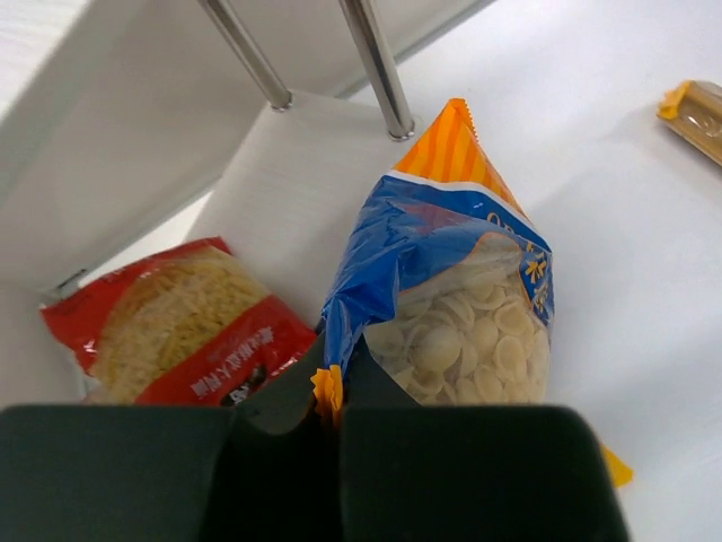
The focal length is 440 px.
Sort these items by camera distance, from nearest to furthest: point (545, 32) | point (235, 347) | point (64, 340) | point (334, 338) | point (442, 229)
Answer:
1. point (334, 338)
2. point (442, 229)
3. point (235, 347)
4. point (64, 340)
5. point (545, 32)

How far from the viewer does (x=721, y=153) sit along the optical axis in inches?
15.06

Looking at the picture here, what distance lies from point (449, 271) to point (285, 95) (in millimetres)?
413

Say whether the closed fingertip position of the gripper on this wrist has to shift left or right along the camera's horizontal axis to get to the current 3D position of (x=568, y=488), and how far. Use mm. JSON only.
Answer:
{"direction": "right", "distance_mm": 20}

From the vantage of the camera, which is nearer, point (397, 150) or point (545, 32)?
point (397, 150)

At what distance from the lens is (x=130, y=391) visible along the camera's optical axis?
336mm

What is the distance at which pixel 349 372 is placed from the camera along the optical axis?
0.10 meters

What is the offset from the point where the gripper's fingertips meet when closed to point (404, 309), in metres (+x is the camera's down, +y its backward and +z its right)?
(-0.004, -0.010, 0.022)

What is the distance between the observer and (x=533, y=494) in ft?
0.10

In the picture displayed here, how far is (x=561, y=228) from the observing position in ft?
1.42

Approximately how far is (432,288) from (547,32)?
50.0 centimetres

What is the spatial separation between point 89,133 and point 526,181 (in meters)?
0.48

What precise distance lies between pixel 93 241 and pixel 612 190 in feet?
2.10

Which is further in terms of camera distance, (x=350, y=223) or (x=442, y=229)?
(x=350, y=223)

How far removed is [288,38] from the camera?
500 millimetres

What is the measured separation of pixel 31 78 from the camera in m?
0.15

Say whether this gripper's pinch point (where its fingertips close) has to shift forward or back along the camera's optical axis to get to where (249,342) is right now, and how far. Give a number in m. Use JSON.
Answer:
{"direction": "forward", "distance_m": 0.188}

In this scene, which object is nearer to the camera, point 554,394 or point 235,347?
point 235,347

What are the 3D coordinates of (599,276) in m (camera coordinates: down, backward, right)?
(0.001, -0.406, 0.220)

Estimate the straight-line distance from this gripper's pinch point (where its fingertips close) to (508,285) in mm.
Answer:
83

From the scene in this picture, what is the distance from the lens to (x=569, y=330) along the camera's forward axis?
398 mm

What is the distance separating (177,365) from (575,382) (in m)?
0.33

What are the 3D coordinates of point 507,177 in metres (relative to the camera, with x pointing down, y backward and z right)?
(-0.103, -0.469, 0.155)

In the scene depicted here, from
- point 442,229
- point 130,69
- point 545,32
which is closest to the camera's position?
point 442,229

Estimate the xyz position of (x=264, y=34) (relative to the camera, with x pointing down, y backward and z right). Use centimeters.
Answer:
(-26.3, -48.1, -10.5)

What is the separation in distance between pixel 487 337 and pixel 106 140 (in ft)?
1.65

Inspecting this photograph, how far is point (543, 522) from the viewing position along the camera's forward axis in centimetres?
2.8
